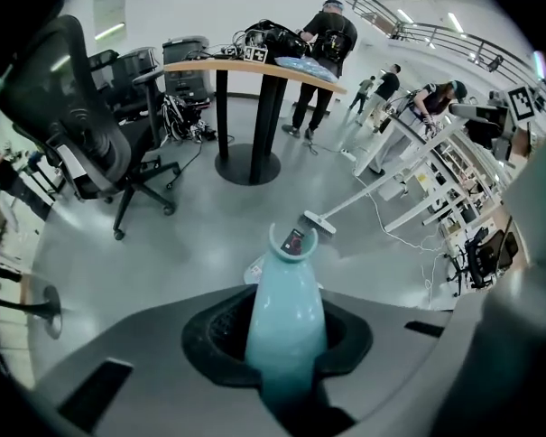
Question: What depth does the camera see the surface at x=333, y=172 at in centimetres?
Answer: Roughly 136.1 cm

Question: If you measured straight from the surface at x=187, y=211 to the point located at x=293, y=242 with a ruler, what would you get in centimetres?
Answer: Roughly 74.8 cm

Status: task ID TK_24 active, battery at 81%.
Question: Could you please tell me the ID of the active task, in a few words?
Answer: TK_24

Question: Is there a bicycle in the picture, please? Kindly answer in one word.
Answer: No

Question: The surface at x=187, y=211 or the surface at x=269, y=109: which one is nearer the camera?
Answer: The surface at x=269, y=109

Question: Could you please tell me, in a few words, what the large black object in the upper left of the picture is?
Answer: An office chair

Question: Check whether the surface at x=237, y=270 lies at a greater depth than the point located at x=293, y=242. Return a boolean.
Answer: False

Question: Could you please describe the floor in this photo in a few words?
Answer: A smooth grey floor

